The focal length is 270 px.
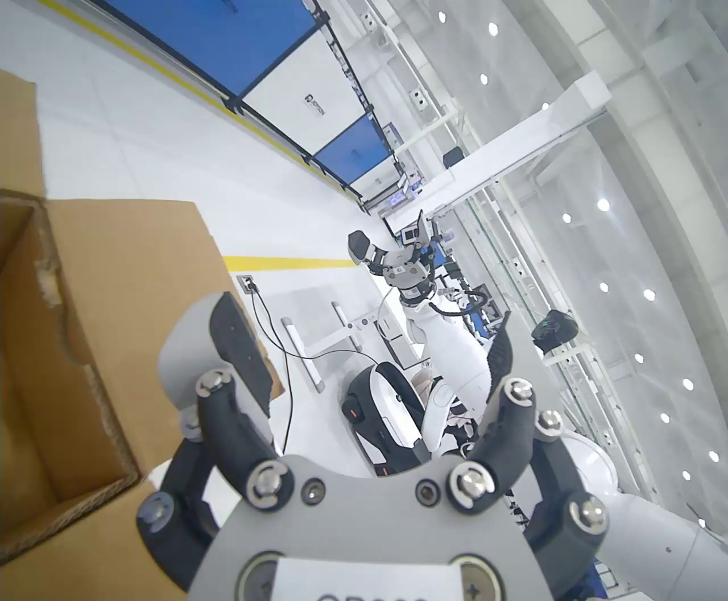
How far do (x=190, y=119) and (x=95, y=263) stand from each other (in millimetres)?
2257

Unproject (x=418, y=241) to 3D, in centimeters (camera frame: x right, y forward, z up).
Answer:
(7.2, 41.2, 8.9)

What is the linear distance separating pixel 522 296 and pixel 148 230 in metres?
8.723

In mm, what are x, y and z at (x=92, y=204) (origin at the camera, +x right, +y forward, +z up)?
(-244, 223, 84)

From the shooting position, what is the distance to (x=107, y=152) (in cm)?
112.9

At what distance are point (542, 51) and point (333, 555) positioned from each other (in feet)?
26.681

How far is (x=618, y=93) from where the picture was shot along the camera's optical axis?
4581 mm

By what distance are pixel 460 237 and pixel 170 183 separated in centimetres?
744.2

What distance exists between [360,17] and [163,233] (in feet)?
26.399

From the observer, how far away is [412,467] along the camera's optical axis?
63.73 inches

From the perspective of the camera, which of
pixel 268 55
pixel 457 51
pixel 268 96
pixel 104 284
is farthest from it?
pixel 457 51

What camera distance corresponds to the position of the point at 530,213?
7.194 m

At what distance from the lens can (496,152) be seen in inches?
233.32

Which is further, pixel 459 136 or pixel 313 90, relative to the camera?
pixel 459 136

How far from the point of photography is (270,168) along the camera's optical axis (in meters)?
2.634

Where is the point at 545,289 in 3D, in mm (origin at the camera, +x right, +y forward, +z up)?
(4809, 7435, 297)

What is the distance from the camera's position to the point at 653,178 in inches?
182.69

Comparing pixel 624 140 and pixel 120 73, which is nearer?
pixel 120 73

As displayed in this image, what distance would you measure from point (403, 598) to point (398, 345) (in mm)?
3039

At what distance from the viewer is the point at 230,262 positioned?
1529 mm

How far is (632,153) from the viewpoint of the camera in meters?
4.907

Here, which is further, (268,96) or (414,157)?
(414,157)

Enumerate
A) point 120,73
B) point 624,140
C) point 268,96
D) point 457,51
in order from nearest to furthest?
point 120,73 < point 268,96 < point 624,140 < point 457,51
